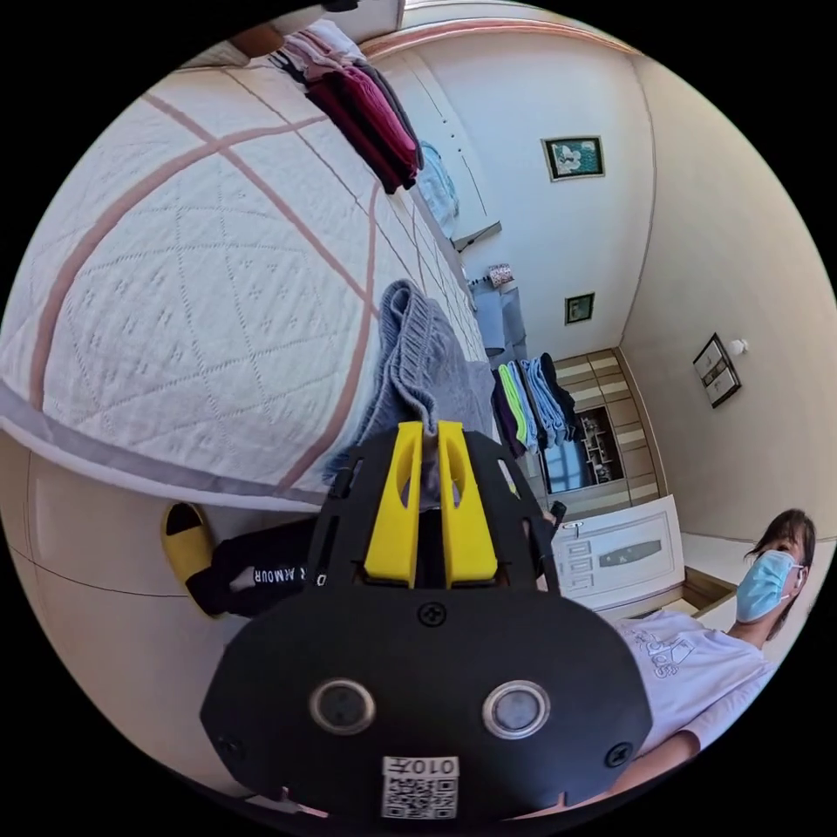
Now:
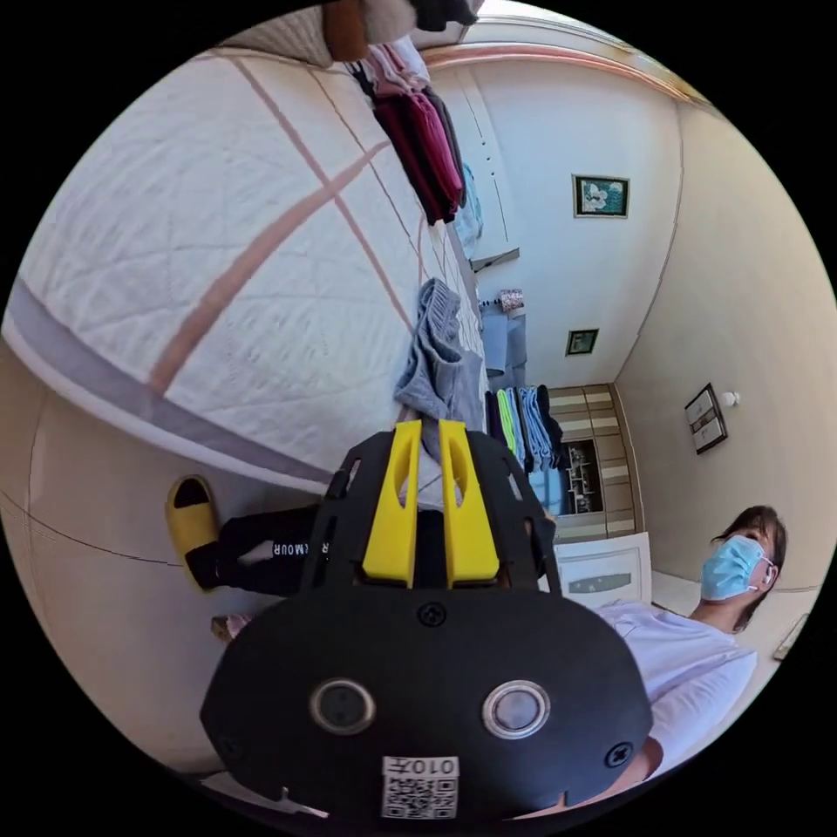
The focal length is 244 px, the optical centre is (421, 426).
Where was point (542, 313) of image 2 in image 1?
[534, 284]
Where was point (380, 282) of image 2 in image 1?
[295, 227]
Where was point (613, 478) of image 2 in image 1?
[630, 443]
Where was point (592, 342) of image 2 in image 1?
[590, 307]
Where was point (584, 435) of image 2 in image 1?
[595, 403]
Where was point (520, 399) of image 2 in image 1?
[524, 372]
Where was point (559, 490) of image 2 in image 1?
[577, 462]
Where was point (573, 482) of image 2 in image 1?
[590, 453]
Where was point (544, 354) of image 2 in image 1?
[543, 324]
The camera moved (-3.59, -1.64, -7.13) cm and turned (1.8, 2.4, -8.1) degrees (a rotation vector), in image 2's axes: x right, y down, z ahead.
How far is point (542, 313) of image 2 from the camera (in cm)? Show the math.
Same point in image 1: (534, 284)
Lens distortion: too large to triangulate
Depth by eye ≈ 264.4 cm
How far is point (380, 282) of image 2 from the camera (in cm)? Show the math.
Same point in image 1: (295, 227)
Lens distortion: too large to triangulate
Depth by eye ≈ 19.4 cm
